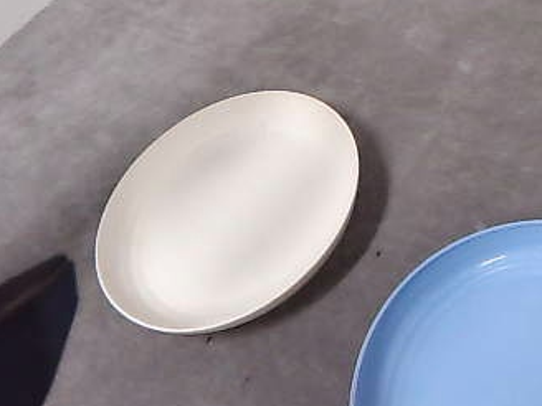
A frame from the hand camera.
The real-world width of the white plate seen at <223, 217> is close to 20.0 cm.
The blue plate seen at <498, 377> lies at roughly 39.7 cm from the camera.
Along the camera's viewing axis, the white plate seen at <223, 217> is 54.2 cm out.
